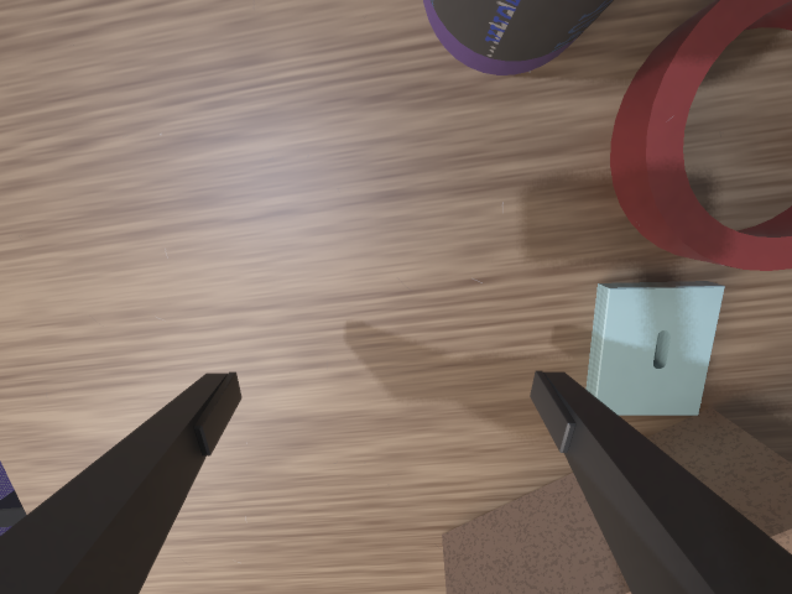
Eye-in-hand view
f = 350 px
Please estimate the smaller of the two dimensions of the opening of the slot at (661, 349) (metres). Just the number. 0.006
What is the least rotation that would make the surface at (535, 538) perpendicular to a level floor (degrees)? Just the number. 0
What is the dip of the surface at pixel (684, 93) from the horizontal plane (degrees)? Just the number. 0
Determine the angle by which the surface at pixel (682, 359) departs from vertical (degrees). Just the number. 90
